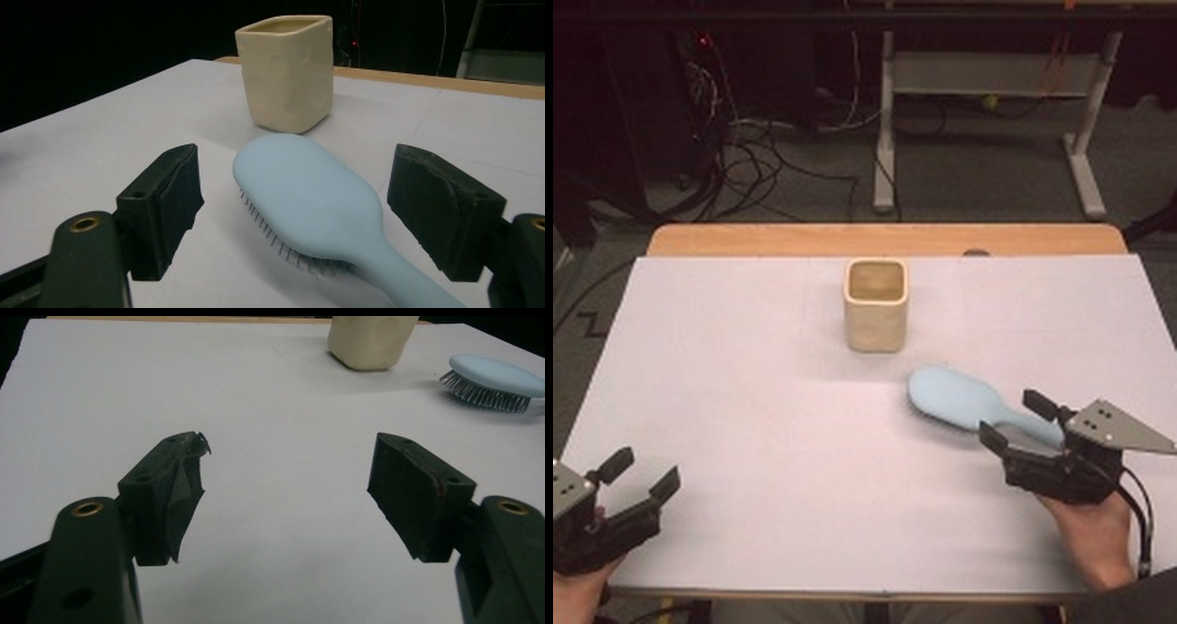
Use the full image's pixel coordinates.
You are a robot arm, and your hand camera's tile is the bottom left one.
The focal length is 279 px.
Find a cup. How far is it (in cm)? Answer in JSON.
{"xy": [369, 340], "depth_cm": 32.3}
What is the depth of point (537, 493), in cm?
22.4
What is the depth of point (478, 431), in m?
0.287
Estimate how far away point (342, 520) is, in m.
0.175
